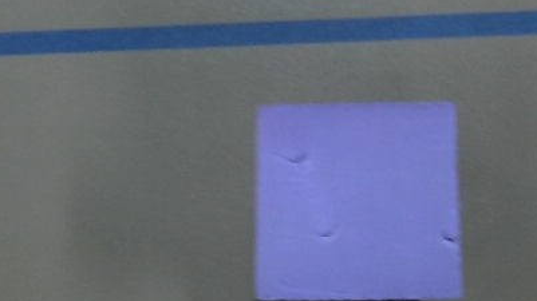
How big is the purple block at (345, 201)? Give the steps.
Actual span ≈ 6.1 cm
Opposite edges: (257, 202), (457, 200)
Span in pixels = √((457 - 257)² + (202 - 200)²) = 200 px
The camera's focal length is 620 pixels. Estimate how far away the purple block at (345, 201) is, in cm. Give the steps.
Distance = focal length · actual span / span in pixels = 620 · 6.1 / 200 = 18.9 cm
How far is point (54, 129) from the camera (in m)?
0.257
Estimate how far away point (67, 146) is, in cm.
25.6
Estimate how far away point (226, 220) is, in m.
0.250
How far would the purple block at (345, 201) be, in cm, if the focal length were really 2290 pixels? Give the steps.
Distance = focal length · actual span / span in pixels = 2290 · 6.1 / 200 = 69.8 cm
